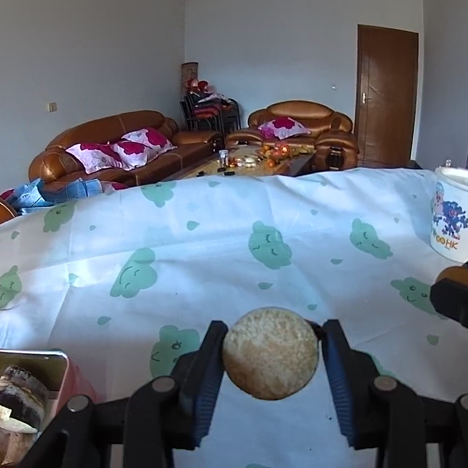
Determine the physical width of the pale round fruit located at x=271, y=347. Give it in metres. 0.034
